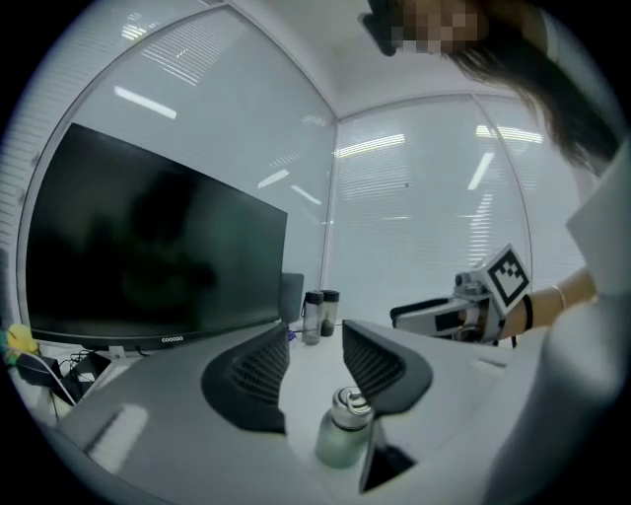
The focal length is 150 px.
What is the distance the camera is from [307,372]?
1.110 feet

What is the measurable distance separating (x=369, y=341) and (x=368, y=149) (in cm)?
116.1

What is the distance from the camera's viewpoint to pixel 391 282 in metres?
0.72

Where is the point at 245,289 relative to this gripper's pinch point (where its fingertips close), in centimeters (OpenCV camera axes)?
(-19.4, 5.0, 24.9)

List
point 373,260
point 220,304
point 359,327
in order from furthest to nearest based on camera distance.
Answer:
point 373,260 → point 220,304 → point 359,327

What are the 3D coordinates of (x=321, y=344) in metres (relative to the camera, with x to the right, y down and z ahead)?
(0.017, 0.360, 0.507)

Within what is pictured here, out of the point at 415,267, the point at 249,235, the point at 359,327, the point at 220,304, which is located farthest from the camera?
the point at 415,267

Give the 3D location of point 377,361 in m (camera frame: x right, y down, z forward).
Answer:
(0.033, 0.062, 0.068)

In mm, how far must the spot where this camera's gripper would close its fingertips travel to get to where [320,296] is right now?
427

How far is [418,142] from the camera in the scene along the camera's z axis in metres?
0.70

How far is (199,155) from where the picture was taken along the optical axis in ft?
1.14

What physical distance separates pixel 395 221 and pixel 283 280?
65.6cm

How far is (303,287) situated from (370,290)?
370 millimetres

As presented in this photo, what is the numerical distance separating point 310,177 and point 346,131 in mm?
641

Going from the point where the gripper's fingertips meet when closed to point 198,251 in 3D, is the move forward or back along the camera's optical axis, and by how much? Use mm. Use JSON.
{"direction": "forward", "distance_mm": 151}

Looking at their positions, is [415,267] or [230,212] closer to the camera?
[230,212]

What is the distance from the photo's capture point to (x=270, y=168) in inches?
23.20

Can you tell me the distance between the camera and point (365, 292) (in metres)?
0.79

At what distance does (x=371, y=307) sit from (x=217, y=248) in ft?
2.52

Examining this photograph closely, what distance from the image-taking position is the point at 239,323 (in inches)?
13.07

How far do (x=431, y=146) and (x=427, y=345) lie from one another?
111.0 centimetres

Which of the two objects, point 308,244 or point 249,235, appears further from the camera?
point 308,244

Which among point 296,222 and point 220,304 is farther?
point 296,222

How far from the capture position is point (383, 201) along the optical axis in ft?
2.63

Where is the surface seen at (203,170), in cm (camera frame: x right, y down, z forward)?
(-35.8, -25.2, 36.7)

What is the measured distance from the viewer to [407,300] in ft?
2.19

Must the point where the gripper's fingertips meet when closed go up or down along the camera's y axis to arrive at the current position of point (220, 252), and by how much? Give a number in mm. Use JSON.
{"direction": "up", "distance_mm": 49}
